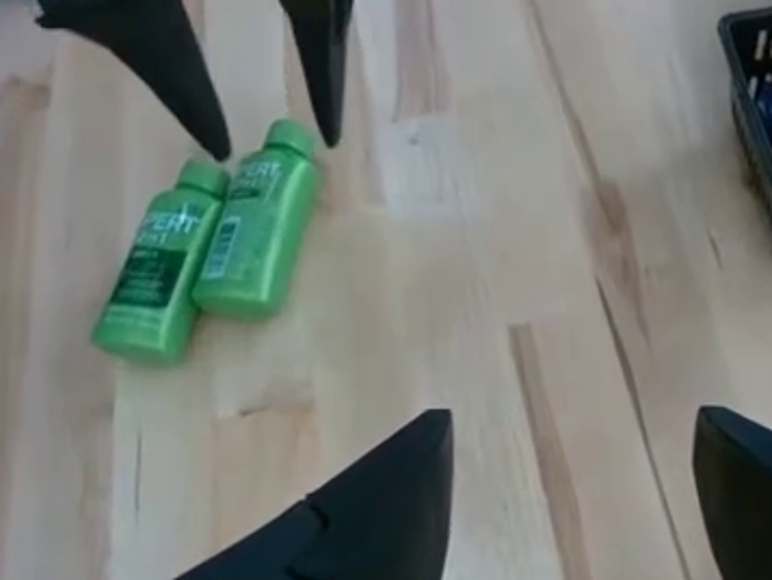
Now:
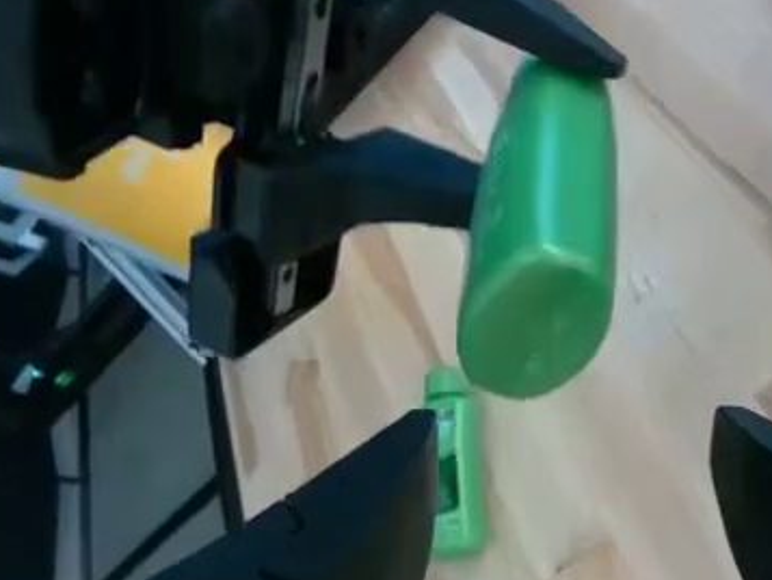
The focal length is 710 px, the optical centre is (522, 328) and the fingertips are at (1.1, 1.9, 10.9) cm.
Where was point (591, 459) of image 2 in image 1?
[326, 322]
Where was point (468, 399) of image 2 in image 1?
[225, 205]
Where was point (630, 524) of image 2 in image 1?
[338, 395]
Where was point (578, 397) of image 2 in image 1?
[340, 258]
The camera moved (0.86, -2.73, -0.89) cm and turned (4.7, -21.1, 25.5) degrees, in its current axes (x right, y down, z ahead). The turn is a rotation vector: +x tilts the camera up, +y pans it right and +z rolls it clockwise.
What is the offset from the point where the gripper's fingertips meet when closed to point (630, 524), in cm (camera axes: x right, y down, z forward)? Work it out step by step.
Match in image 1: (338, 395)
Lens distortion: small
With the camera's turn undone = (338, 395) rotated by (-4.7, 21.1, -25.5) degrees = (654, 467)
Parallax in y = 467 - 524 = -57 px
Pixels from centre = 467 - 328 = 139 px
Depth = (focal length * move down - pixels from centre * move ahead) / parallax = (710 * (-2.73) - 139 * (-0.89)) / (-57) = (-1938.3 - (-123.71)) / (-57) = -1814.59 / (-57) = 31.8 cm
Right of the camera = (x - centre x) * depth / focal length = (630 - 522) * 31.8 / 710 = 4.8 cm
Down from the camera = (y - centre y) * depth / focal length = (524 - 328) * 31.8 / 710 = 8.8 cm
Offset = (right, down, depth) - fingertips = (4.8, 8.8, 31.8) - (1.1, 1.9, 10.9) = (3.7, 6.9, 20.9) cm
Between the fingers? no
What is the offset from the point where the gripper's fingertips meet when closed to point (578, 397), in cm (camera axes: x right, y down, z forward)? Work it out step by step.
Match in image 1: (340, 258)
Lens distortion: small
With the camera's turn undone = (340, 258) rotated by (-4.7, 21.1, -25.5) degrees = (598, 342)
Parallax in y = 342 - 397 = -55 px
Pixels from centre = 342 - 328 = 14 px
Depth = (focal length * move down - pixels from centre * move ahead) / parallax = (710 * (-2.73) - 14 * (-0.89)) / (-55) = (-1938.3 - (-12.46)) / (-55) = -1925.84 / (-55) = 35.0 cm
Right of the camera = (x - centre x) * depth / focal length = (578 - 522) * 35.0 / 710 = 2.8 cm
Down from the camera = (y - centre y) * depth / focal length = (397 - 328) * 35.0 / 710 = 3.4 cm
Offset = (right, down, depth) - fingertips = (2.8, 3.4, 35.0) - (1.1, 1.9, 10.9) = (1.7, 1.5, 24.1) cm
Between the fingers? no
